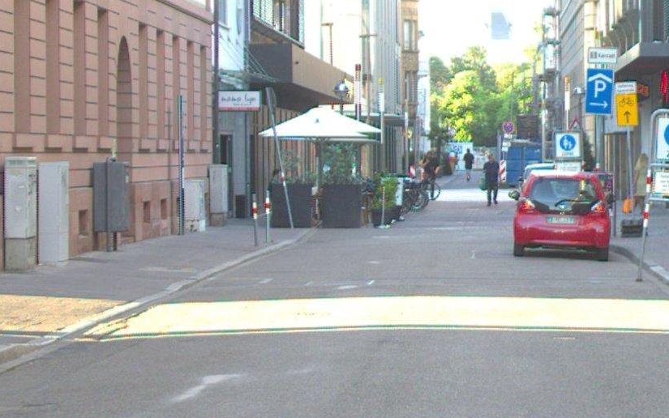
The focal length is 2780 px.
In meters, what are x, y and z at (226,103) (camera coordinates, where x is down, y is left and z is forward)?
(-2.40, 2.47, 63.95)

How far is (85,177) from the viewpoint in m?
40.1

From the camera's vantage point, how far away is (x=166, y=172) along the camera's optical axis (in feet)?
171

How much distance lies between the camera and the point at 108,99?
149ft

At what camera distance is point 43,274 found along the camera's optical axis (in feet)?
121

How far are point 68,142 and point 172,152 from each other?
1171 cm

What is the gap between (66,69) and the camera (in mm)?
40437

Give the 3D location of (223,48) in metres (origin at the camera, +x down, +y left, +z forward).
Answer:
(-3.53, 2.45, 61.57)

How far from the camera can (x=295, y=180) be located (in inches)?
2493

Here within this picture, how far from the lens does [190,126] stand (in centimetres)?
5601

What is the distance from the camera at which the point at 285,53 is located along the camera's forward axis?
7404 cm

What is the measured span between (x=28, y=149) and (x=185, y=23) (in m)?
17.9

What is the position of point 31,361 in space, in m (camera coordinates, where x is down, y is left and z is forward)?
(1.26, 2.52, 23.30)

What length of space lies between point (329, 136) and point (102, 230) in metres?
27.1

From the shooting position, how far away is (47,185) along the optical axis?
1467 inches
